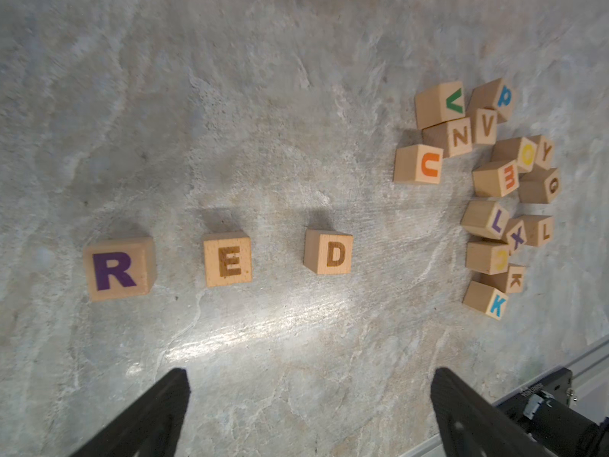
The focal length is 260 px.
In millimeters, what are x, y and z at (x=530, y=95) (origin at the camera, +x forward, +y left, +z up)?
(309, -280, 153)

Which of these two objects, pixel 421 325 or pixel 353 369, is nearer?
pixel 353 369

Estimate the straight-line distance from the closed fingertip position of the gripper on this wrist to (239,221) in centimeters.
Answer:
13.1

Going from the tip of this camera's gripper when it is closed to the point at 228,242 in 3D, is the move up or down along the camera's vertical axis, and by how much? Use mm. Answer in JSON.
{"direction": "up", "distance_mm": 43}

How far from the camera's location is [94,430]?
0.586 ft

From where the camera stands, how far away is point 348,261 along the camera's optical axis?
8.05 inches

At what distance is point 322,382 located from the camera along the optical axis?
0.242 m

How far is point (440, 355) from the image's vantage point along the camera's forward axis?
298 mm

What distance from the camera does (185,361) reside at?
19.6cm

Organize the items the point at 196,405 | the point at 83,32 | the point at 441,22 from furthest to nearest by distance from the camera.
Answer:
the point at 441,22, the point at 196,405, the point at 83,32

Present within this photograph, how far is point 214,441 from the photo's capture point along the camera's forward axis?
210 millimetres

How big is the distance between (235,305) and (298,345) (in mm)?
69

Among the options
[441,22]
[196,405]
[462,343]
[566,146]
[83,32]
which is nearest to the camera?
[83,32]

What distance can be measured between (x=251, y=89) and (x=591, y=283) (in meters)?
0.598

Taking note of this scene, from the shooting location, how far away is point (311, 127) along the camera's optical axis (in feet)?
0.699

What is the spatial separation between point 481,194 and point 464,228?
0.040m

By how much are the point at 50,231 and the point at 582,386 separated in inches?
29.60

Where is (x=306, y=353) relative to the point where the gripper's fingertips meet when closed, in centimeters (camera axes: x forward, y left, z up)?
(13.8, 0.1, -5.5)

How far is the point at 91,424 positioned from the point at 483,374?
421 millimetres

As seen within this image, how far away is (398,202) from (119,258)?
228 millimetres

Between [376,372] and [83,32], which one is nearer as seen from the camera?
[83,32]

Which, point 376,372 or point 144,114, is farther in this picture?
point 376,372

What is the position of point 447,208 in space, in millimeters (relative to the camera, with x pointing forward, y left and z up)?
(278, -158, 20)

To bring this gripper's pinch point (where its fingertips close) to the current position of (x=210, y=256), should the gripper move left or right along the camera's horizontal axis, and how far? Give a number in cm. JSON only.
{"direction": "left", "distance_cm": 6.3}

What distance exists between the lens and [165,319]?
0.616 ft

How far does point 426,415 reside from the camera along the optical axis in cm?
30.0

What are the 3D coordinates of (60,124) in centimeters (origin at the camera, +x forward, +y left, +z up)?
(15.7, 14.5, 5.8)
